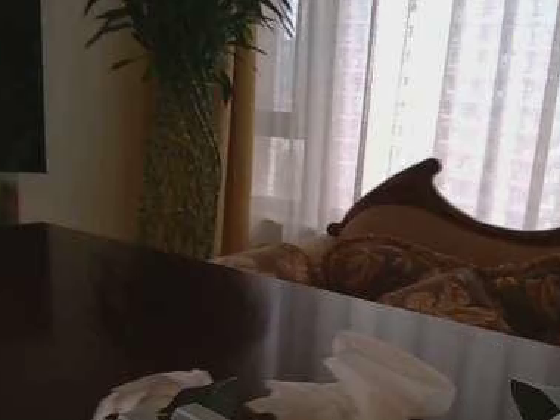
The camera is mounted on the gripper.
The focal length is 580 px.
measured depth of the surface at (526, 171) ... 220 cm.
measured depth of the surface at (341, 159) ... 266 cm.
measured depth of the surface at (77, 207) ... 286 cm.
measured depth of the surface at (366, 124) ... 257 cm.
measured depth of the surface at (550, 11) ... 211 cm.
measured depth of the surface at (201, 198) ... 243 cm.
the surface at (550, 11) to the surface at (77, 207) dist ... 223 cm.
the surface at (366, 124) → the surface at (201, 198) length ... 79 cm.
